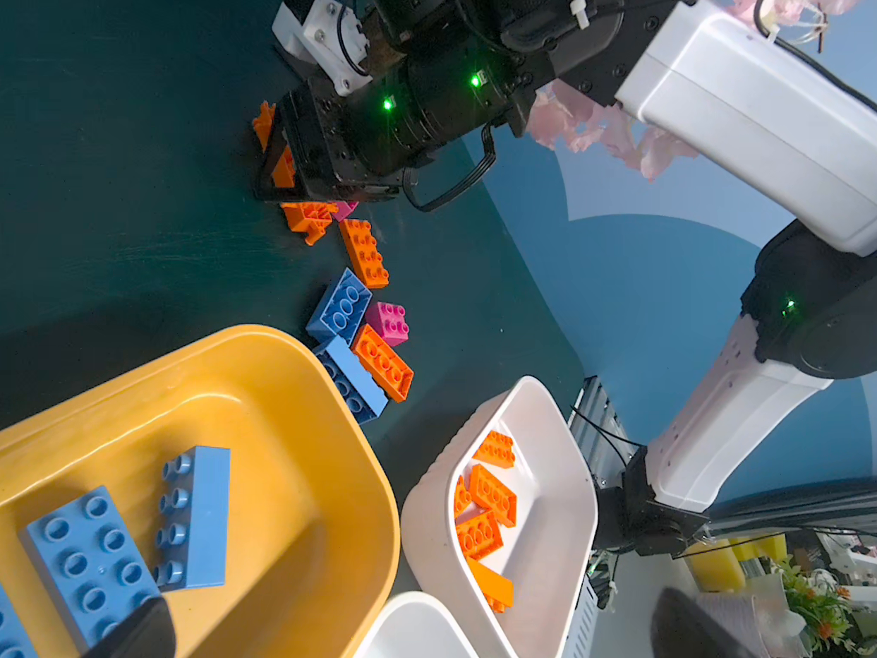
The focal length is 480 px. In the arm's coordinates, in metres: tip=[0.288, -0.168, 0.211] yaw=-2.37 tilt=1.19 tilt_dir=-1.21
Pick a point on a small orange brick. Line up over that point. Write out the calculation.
Small orange brick: at (499, 450)
Going straight down, the gripper lands at: (85, 643)
Offset right in the image ≈ 0.328 m
Offset up in the image ≈ 0.161 m
Image right, in the arm's axes = (cos(yaw), sin(yaw)) = (cos(-2.37), sin(-2.37)) = (-0.717, -0.697)
Image up, in the arm's axes = (-sin(yaw), cos(yaw)) = (0.697, -0.717)
Move = offset right × image right + offset up × image up = 0.328 × (-0.717, -0.697) + 0.161 × (0.697, -0.717) = (-0.123, -0.344) m
Target = tip + move = (0.288, -0.168) + (-0.123, -0.344) = (0.165, -0.512) m
Length of the move = √((-0.123)² + (-0.344)²) = 0.365 m
Already lined up (within 0.02 m)? 0.365 ≥ 0.02, so no
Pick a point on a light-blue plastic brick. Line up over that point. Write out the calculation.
Light-blue plastic brick: at (80, 548)
Going straight down, the gripper lands at: (85, 643)
Offset right in the image ≈ -0.017 m
Offset up in the image ≈ 0.034 m
Image right, in the arm's axes = (cos(yaw), sin(yaw)) = (cos(-2.37), sin(-2.37)) = (-0.717, -0.697)
Image up, in the arm's axes = (-sin(yaw), cos(yaw)) = (0.697, -0.717)
Move = offset right × image right + offset up × image up = -0.017 × (-0.717, -0.697) + 0.034 × (0.697, -0.717) = (0.036, -0.013) m
Target = tip + move = (0.288, -0.168) + (0.036, -0.013) = (0.324, -0.181) m
Length of the move = √(0.036² + (-0.013)²) = 0.038 m
Already lined up (within 0.02 m)? 0.038 ≥ 0.02, so no
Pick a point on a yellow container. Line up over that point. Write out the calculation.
Yellow container: at (240, 392)
Going straight down, the gripper lands at: (85, 643)
Offset right in the image ≈ 0.044 m
Offset up in the image ≈ 0.126 m
Image right, in the arm's axes = (cos(yaw), sin(yaw)) = (cos(-2.37), sin(-2.37)) = (-0.717, -0.697)
Image up, in the arm's axes = (-sin(yaw), cos(yaw)) = (0.697, -0.717)
Move = offset right × image right + offset up × image up = 0.044 × (-0.717, -0.697) + 0.126 × (0.697, -0.717) = (0.056, -0.121) m
Target = tip + move = (0.288, -0.168) + (0.056, -0.121) = (0.344, -0.289) m
Length of the move = √(0.056² + (-0.121)²) = 0.133 m
Already lined up (within 0.02 m)? 0.133 ≥ 0.02, so no
